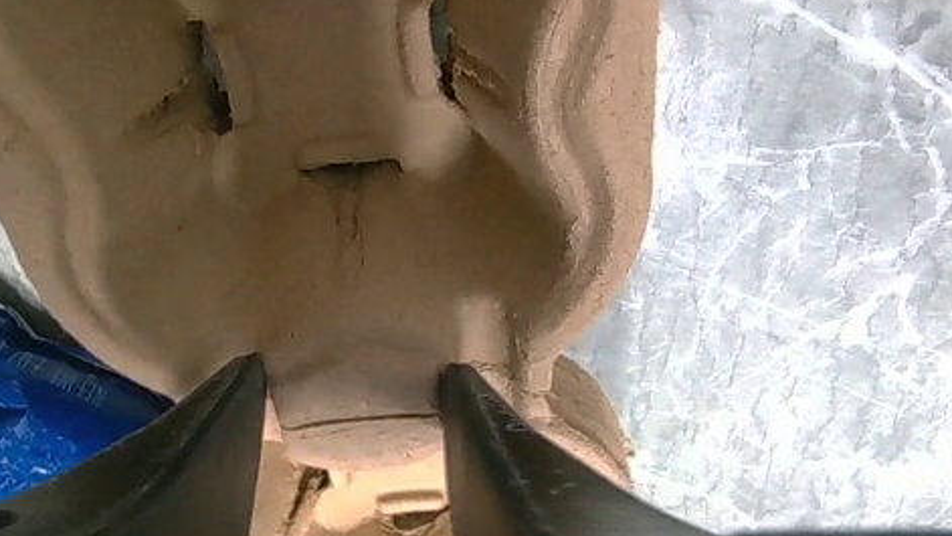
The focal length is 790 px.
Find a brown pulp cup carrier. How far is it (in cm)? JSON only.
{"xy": [296, 67], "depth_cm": 14.4}
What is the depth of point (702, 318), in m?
0.217
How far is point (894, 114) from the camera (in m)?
0.182
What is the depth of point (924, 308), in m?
0.213
